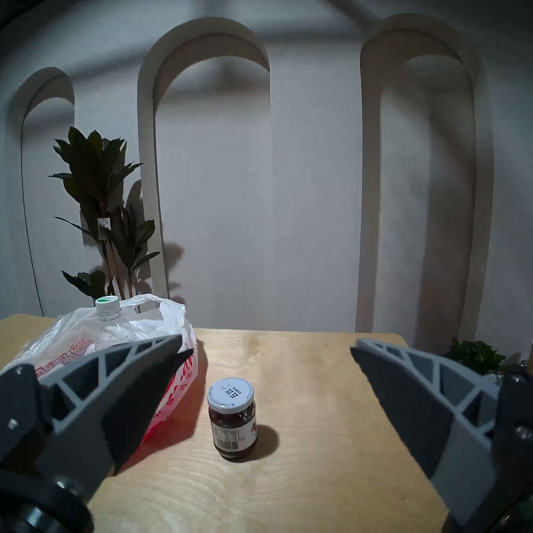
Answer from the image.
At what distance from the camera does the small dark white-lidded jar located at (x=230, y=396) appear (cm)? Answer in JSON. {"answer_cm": 30}
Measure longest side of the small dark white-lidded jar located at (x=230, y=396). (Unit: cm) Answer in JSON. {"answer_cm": 10}
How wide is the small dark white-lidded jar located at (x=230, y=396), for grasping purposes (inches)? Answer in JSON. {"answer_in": 2}
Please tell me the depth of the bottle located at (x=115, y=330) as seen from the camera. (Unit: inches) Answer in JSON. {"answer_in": 14}
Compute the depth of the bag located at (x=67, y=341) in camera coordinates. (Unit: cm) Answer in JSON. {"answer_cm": 49}
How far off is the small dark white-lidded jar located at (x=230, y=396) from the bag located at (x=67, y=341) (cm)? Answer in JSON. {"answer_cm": 42}
